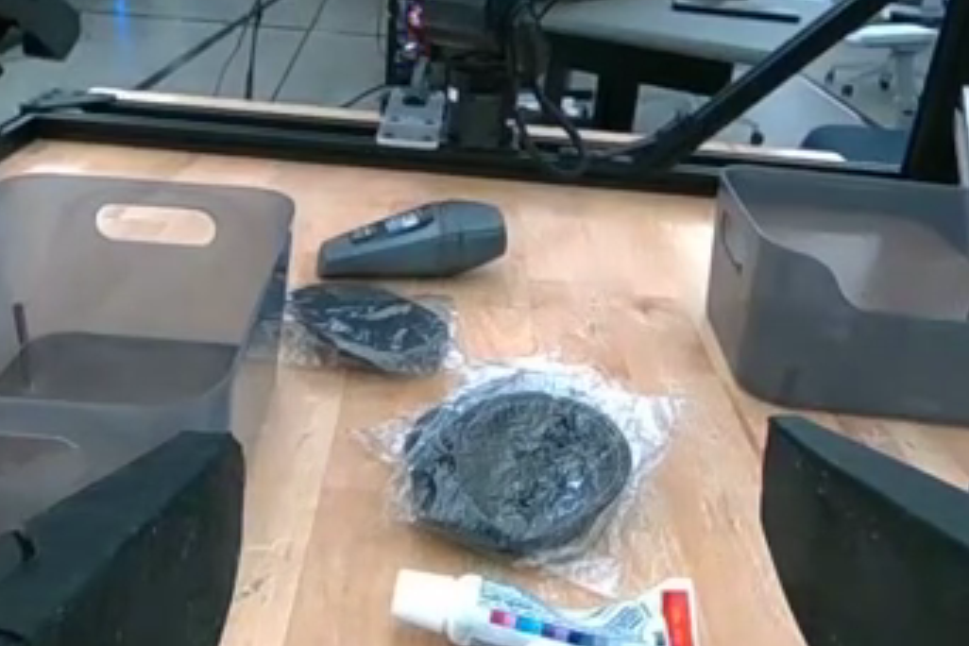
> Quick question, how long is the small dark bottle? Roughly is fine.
12cm
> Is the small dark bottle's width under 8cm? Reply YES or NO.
YES
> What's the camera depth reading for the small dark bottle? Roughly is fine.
56cm
